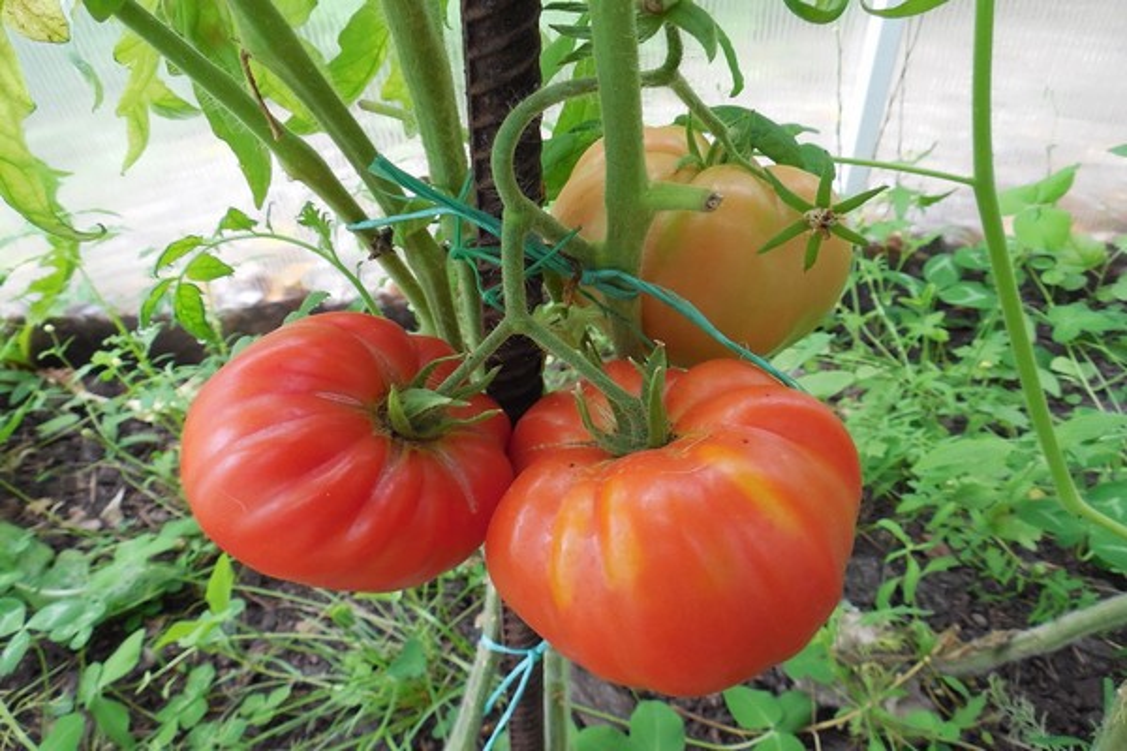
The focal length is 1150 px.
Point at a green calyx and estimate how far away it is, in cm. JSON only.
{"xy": [429, 408], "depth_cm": 32.3}
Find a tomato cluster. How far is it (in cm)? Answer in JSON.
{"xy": [555, 477], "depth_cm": 31.2}
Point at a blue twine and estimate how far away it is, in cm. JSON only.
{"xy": [547, 261], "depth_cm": 32.7}
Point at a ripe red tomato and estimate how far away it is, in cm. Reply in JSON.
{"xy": [680, 530], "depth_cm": 28.6}
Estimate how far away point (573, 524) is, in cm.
29.6
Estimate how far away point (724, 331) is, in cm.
36.0
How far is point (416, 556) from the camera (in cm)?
32.1
